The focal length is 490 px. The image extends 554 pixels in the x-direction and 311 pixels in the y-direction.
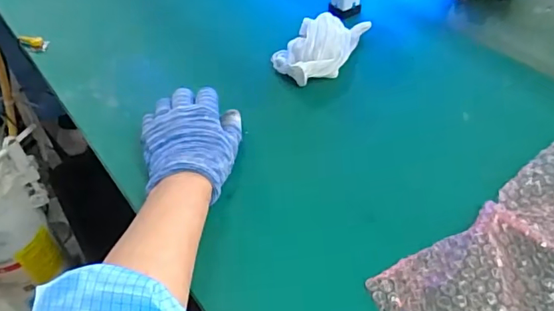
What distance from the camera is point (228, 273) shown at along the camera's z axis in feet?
1.342

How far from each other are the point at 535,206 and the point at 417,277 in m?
0.135

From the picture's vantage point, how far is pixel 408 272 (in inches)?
15.62

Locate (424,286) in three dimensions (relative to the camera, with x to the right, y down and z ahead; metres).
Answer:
(0.114, 0.102, 0.381)

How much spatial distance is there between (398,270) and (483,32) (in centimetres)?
40.0

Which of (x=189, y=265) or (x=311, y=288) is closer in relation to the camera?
(x=189, y=265)

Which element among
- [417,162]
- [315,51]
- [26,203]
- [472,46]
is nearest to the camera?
[417,162]

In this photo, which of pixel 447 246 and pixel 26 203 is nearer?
pixel 447 246

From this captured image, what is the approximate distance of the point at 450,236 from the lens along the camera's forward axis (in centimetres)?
41.3

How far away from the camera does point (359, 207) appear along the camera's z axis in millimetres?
454

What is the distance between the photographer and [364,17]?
0.681 meters

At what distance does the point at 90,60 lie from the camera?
25.38 inches

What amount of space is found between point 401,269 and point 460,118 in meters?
0.206

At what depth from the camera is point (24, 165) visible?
3.045 feet

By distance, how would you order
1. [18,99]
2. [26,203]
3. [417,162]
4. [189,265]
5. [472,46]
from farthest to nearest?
[18,99], [26,203], [472,46], [417,162], [189,265]

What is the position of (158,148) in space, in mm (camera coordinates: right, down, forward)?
(-112, -7, 462)

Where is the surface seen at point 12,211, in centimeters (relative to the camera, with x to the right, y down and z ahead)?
(-50.6, 10.8, 93.2)

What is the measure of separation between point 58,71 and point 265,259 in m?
0.396

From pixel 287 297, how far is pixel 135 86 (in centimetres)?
33.7

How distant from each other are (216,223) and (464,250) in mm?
212

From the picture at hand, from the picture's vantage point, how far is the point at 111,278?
274 millimetres

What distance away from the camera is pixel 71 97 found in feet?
1.928

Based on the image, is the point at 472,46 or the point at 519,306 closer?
the point at 519,306
